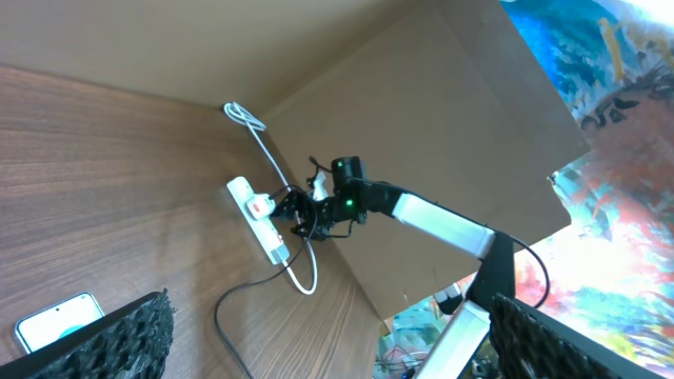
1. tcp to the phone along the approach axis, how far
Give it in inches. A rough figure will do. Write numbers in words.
Six inches.
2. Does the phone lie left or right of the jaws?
Left.
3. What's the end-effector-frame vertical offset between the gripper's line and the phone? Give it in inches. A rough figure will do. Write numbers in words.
Seven inches down.
